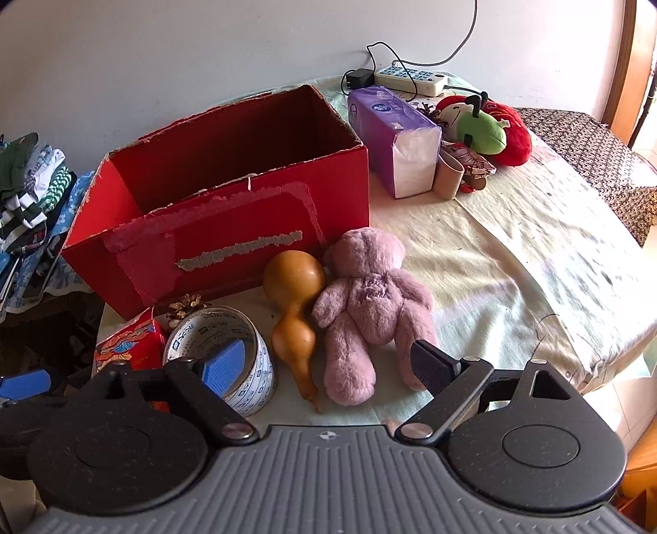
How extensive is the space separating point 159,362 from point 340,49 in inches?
28.98

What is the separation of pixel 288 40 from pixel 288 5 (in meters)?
0.091

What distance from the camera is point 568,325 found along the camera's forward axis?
9.27 inches

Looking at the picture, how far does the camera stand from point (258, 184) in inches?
8.53

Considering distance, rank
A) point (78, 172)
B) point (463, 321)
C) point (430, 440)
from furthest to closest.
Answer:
point (78, 172) → point (463, 321) → point (430, 440)

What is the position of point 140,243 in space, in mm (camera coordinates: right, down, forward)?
(-157, -20, 219)

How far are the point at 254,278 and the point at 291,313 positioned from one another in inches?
2.75

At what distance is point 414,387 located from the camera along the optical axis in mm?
221

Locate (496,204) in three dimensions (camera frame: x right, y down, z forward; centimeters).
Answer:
(21.6, -8.1, 35.1)

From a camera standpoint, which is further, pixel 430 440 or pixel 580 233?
pixel 580 233

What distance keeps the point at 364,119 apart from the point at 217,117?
0.184 m

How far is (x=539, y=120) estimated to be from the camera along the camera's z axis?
29.29 inches

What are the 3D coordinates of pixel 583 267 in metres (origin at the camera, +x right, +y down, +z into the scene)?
(0.304, 0.000, 0.273)

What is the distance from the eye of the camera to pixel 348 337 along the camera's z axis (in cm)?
23.0

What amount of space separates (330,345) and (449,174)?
0.245m

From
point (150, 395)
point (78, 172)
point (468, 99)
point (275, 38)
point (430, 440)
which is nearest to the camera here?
point (430, 440)

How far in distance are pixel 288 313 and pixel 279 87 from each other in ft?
2.066

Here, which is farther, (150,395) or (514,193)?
(514,193)

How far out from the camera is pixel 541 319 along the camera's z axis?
0.809 ft

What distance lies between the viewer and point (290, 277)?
0.819 feet

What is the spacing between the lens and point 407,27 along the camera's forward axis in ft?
1.883

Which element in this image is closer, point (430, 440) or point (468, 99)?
point (430, 440)

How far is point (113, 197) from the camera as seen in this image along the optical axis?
31.3 cm
